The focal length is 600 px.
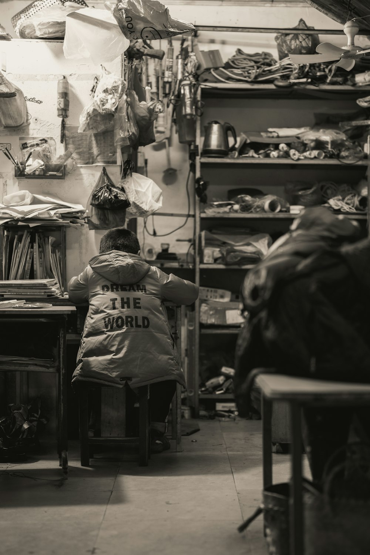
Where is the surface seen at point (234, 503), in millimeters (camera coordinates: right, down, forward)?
(251, 1141, 3025)

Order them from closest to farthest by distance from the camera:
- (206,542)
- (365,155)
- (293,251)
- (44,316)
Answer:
(293,251), (206,542), (44,316), (365,155)

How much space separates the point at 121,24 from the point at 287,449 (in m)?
3.22

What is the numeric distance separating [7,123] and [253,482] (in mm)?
3105

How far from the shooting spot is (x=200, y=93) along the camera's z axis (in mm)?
5434

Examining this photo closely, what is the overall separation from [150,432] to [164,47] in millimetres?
3715

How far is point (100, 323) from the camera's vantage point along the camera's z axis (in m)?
3.68

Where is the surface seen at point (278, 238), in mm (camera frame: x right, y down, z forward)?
(891, -374, 5734)

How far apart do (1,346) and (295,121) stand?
360cm

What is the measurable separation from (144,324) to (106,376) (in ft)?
1.29

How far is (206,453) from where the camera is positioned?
4090 mm

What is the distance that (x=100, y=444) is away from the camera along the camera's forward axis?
411cm

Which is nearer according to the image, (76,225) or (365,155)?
(76,225)

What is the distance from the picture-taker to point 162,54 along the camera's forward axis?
498 cm

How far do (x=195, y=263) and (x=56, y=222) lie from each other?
5.11 feet

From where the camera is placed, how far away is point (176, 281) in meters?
3.94

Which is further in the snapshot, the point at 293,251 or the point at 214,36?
the point at 214,36

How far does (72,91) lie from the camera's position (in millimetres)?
4590

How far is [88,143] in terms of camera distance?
15.1ft

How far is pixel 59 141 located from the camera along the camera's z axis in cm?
459

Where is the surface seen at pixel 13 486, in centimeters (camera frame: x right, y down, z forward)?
(-95, 115, 330)

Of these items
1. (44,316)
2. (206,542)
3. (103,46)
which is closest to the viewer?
(206,542)

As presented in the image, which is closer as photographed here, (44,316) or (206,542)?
(206,542)
